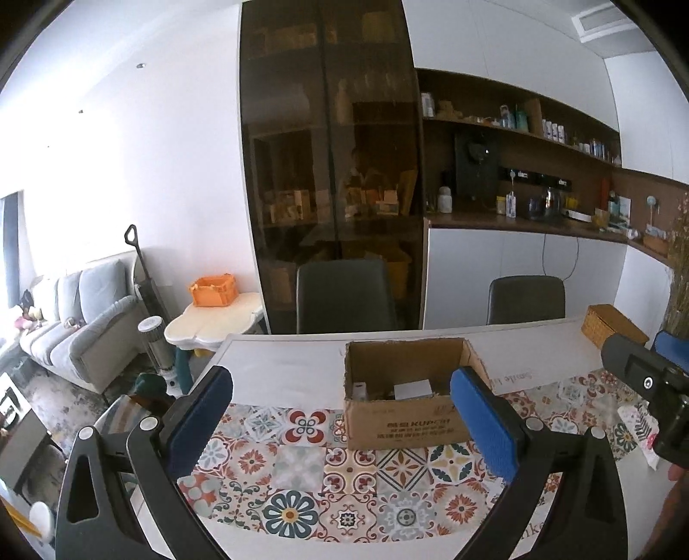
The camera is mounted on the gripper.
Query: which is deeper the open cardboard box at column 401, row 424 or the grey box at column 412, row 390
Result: the grey box
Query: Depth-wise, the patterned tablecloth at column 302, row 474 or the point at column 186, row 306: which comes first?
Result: the patterned tablecloth at column 302, row 474
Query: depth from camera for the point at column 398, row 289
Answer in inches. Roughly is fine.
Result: 54 in
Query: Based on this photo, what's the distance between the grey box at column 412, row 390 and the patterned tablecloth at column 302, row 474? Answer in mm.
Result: 266 mm
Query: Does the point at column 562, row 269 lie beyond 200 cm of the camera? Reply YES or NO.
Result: NO
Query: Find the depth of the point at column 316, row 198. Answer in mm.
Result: 1209 mm
